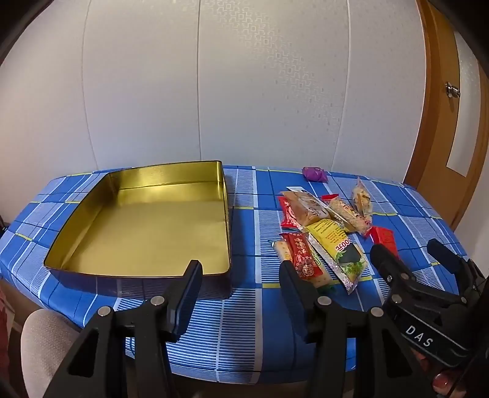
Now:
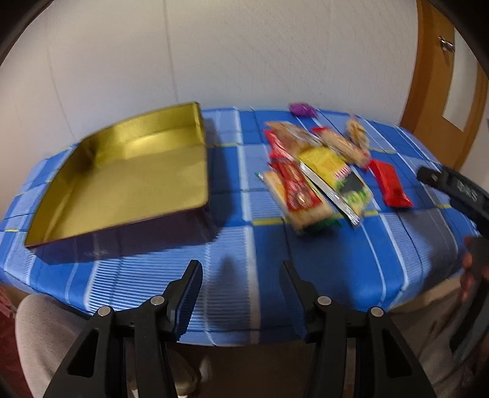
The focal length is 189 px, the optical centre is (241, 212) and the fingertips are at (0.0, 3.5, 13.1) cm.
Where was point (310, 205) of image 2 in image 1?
[312, 275]
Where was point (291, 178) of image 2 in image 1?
[299, 252]
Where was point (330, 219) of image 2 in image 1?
[327, 285]
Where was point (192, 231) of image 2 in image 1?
[212, 290]
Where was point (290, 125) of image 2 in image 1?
[302, 194]
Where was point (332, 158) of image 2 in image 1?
[335, 231]
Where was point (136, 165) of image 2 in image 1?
[157, 211]
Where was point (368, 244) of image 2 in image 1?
[359, 306]
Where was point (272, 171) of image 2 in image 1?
[283, 241]
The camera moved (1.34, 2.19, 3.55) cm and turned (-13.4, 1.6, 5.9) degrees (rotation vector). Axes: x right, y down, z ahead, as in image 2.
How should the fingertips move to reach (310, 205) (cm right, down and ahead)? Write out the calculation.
In image 1: (312, 275)
Lens distortion: too large to triangulate
Depth ≈ 16.9 cm
Right of the camera ≈ 6.5 cm
Down from the camera ≈ -0.6 cm
Offset = (right, down, depth) - fingertips = (6.5, -0.6, 16.9) - (0.0, 3.5, 13.1) = (6.5, -4.1, 3.8) cm
If I closed now, would that point be between the fingertips? no
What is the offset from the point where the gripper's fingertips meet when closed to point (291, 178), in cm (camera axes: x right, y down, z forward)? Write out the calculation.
In image 1: (299, 252)
Lens distortion: too large to triangulate
Depth ≈ 18.1 cm
Right of the camera ≈ 5.0 cm
Down from the camera ≈ -3.3 cm
Offset = (right, down, depth) - fingertips = (5.0, -3.3, 18.1) - (0.0, 3.5, 13.1) = (5.0, -6.8, 5.0) cm
If I closed now, would that point be between the fingertips? no
